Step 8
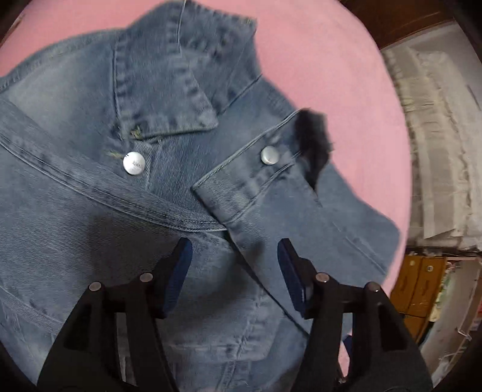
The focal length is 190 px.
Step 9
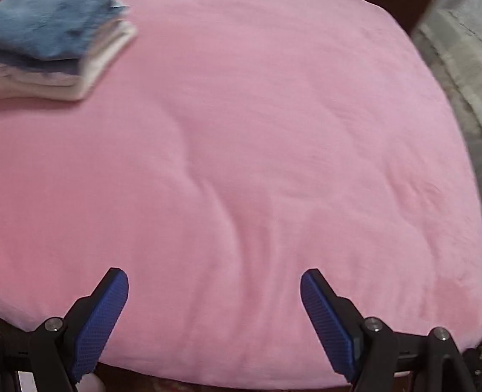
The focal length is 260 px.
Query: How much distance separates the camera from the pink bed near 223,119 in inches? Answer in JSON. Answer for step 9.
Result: {"answer_in": 21.1}
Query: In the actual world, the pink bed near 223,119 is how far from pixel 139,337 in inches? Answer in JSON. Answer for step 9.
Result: {"answer_in": 17.4}
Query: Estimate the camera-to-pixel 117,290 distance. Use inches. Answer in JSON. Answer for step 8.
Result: {"answer_in": 2.5}
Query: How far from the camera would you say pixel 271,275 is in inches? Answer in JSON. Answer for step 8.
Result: {"answer_in": 5.8}
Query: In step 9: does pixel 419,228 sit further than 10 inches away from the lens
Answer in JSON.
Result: {"answer": true}
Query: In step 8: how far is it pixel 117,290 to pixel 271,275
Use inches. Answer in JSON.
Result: {"answer_in": 4.8}
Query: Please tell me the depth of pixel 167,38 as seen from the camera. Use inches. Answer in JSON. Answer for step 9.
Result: {"answer_in": 24.6}
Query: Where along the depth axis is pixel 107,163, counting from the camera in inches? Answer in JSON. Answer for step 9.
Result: {"answer_in": 16.9}
